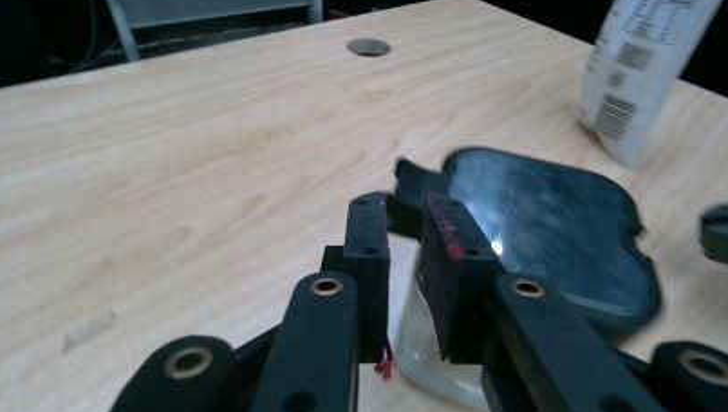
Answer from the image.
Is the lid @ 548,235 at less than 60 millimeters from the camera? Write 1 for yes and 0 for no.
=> 0
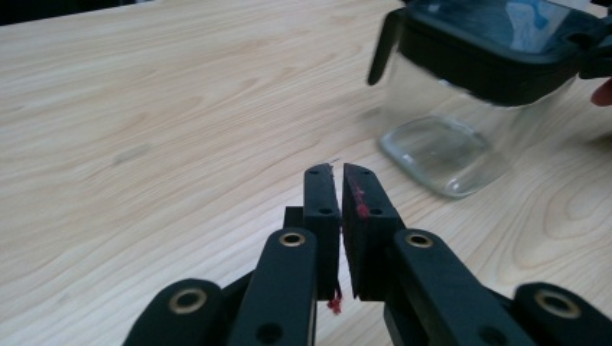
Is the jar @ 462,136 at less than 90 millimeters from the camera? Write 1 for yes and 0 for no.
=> 0
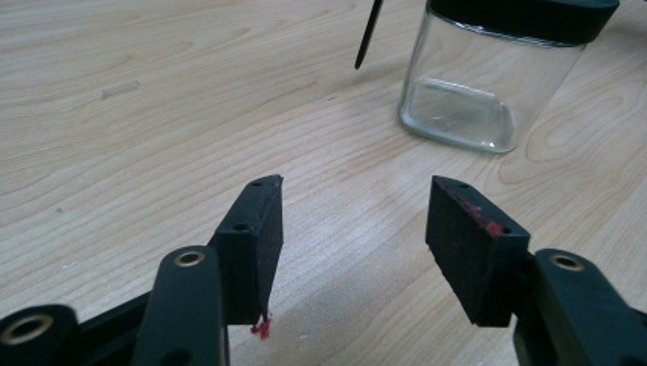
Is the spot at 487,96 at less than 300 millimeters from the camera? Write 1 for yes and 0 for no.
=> 1
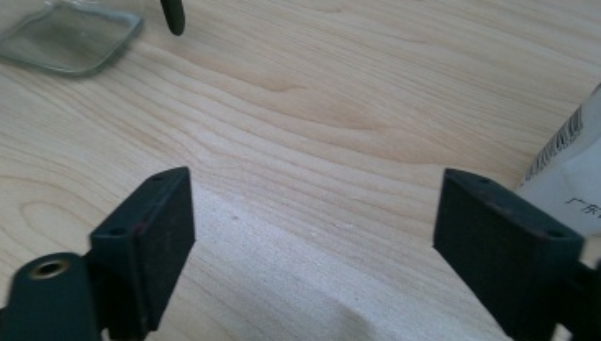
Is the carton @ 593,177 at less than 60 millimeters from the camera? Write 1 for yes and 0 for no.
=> 0
